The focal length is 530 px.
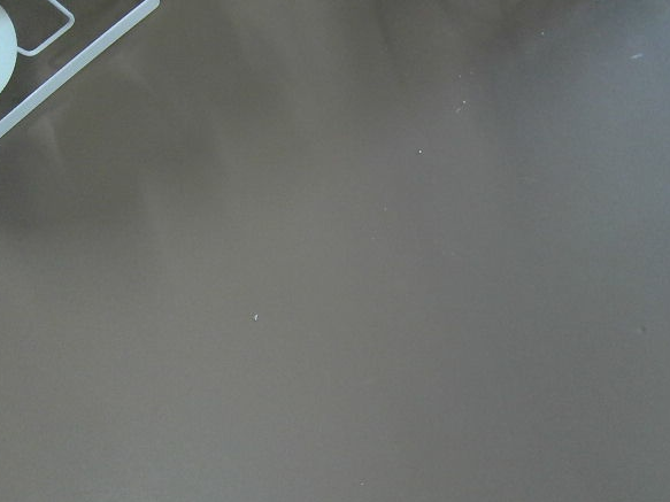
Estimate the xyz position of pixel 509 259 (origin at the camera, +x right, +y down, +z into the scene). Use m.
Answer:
(0.127, 0.006, 0.389)

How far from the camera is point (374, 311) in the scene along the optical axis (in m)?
0.39

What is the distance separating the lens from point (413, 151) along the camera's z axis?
39.0cm

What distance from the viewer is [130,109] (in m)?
0.39

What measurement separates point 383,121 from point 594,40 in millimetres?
165

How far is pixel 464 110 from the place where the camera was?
1.278 feet

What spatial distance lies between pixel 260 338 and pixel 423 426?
135mm

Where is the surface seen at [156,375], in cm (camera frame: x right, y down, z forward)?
(-13.0, 9.1, 39.1)

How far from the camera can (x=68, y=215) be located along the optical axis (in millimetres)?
392

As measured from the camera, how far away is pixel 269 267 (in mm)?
390

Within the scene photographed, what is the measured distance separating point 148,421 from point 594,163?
1.230ft

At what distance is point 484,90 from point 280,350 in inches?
9.49

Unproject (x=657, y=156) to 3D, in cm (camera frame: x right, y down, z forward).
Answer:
(23.4, -6.8, 38.8)

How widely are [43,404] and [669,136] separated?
1.633 feet

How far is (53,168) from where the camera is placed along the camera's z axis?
392 millimetres

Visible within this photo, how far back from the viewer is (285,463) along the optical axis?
15.33 inches

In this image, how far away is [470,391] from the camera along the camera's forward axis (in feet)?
1.27

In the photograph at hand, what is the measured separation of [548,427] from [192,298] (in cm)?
27.6
